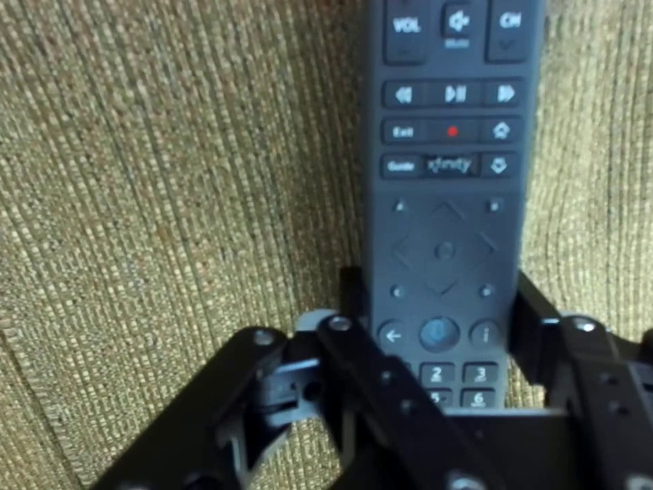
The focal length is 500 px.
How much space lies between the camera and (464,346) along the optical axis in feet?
0.493

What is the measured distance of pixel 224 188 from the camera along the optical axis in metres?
0.157

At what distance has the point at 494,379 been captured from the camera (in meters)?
0.153

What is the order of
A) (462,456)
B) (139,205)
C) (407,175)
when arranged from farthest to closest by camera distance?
(139,205) > (407,175) > (462,456)

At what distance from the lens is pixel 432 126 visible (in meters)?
0.131

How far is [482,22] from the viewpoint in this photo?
123mm

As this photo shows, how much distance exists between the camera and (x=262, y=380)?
0.106m

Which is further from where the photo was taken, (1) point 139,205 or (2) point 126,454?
(1) point 139,205

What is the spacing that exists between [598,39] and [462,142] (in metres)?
0.060

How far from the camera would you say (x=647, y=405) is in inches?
3.45

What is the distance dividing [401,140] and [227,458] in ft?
0.286

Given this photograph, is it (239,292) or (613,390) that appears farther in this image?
(239,292)

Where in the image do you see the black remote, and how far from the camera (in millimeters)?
(448,224), 139 millimeters

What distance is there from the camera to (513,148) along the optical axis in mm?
132

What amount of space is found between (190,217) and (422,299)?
3.01 inches

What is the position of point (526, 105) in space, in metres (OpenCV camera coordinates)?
(0.052, -0.036, 0.129)

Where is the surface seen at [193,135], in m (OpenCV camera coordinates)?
(-0.040, -0.033, 0.150)

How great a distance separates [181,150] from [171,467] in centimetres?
9.7
